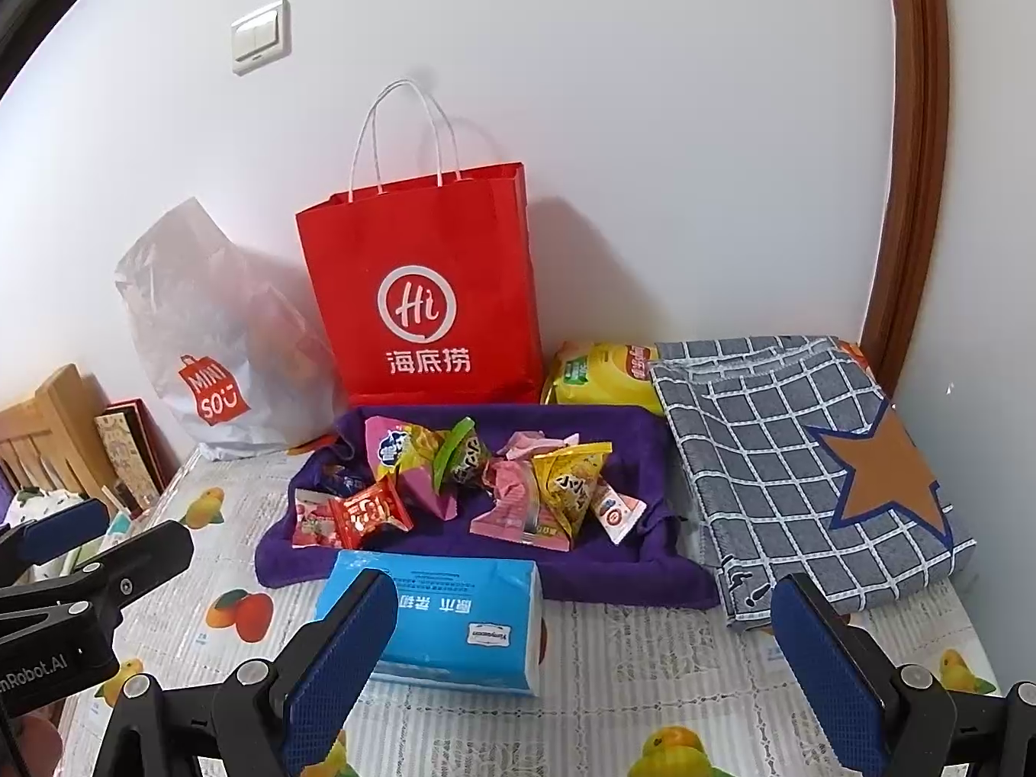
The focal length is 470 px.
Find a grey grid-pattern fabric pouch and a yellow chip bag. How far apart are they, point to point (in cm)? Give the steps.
Grey grid-pattern fabric pouch: pixel (759, 411), depth ~ 47.9 cm
Yellow chip bag: pixel (568, 473), depth ~ 36.8 cm
Difference in the image plane ~ 20.8 cm
Depth difference = 47.9 - 36.8 = 11.1 cm
Straight-line distance = sqrt(difference in the image plane**2 + depth difference**2) = sqrt(20.8**2 + 11.1**2) = 23.6 cm
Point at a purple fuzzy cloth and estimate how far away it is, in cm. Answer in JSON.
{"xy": [641, 569], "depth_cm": 33.4}
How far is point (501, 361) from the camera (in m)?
0.471
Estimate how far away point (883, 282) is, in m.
0.517
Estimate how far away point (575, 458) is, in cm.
38.9
